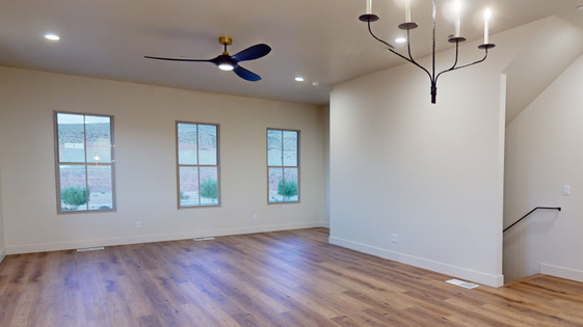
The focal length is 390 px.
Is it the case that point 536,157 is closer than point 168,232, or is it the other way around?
point 536,157

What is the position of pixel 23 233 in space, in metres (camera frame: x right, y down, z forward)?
(-4.12, 1.16, 7.06)

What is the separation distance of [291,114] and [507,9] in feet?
19.8

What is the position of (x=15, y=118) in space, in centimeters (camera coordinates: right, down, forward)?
(-411, -63, 702)

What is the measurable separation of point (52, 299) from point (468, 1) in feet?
16.6

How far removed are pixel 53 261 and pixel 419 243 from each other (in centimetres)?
534

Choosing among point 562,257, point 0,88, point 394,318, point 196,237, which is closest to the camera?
point 394,318

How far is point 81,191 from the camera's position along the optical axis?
24.6 feet

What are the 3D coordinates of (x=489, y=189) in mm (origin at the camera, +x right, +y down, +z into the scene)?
(2281, 298, 4154)

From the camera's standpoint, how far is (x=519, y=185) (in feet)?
15.9

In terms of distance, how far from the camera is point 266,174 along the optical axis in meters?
8.92

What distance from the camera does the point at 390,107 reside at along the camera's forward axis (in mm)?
5761

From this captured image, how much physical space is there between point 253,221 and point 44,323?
5185 mm

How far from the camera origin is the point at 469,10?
3645 millimetres

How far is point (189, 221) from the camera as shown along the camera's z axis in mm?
8220

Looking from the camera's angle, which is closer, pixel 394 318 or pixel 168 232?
pixel 394 318

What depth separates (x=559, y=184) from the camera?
441 centimetres

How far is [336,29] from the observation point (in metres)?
4.39

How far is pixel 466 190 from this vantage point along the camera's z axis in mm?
4473

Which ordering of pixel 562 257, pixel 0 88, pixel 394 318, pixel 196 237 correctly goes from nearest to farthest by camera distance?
1. pixel 394 318
2. pixel 562 257
3. pixel 0 88
4. pixel 196 237

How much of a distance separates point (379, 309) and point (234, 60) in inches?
125

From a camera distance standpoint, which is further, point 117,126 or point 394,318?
point 117,126

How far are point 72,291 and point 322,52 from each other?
4030 mm
